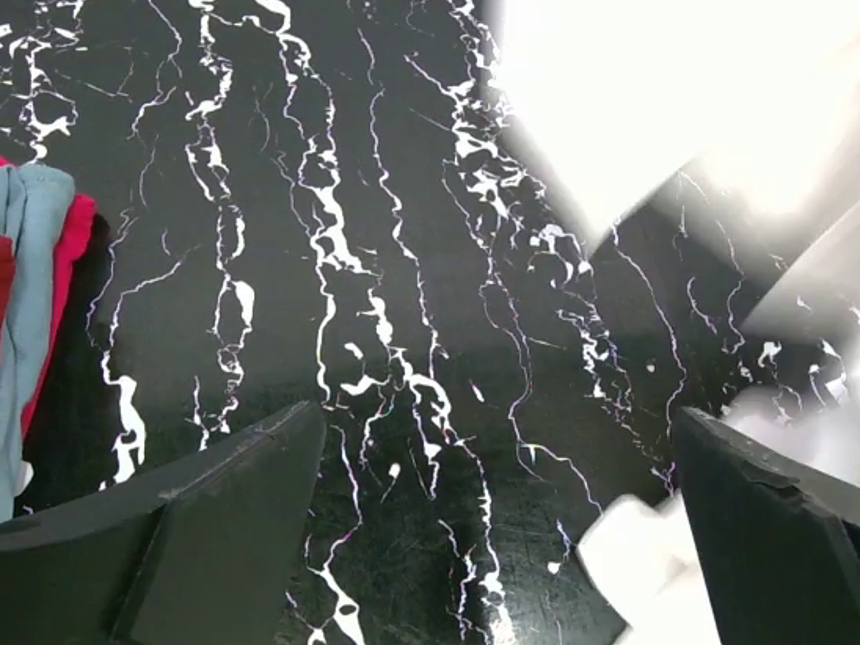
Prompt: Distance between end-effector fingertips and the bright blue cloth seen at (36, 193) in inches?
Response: Roughly 10.8 inches.

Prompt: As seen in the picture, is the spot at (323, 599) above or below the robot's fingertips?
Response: Below.

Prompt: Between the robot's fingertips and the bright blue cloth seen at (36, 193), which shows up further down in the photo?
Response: The robot's fingertips.

